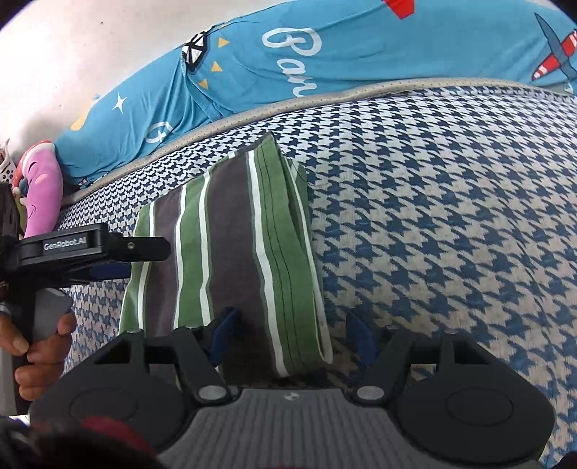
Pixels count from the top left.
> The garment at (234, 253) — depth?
0.195 meters from the camera.
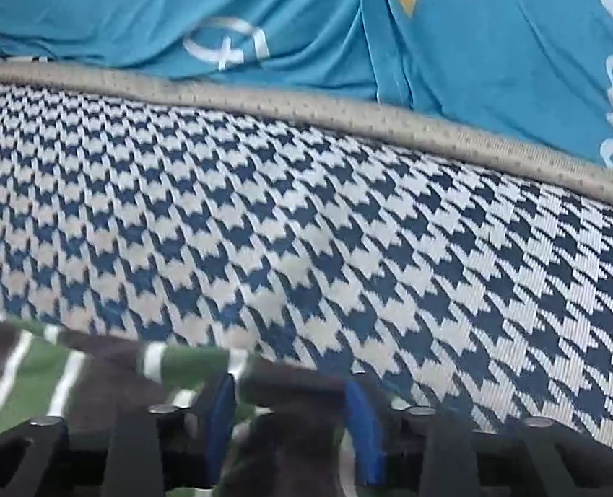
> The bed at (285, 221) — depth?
0.261 meters from the camera.
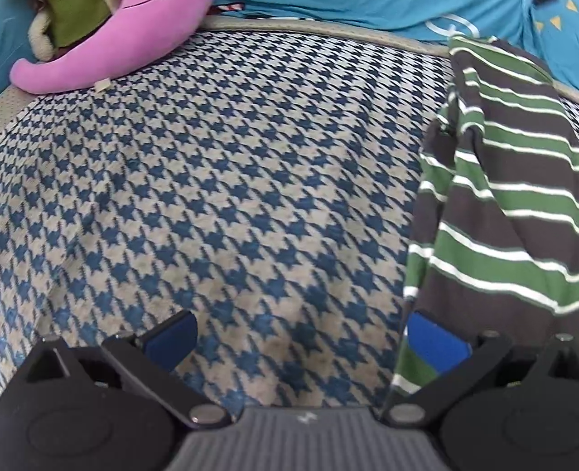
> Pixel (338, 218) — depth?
0.212 meters from the camera.
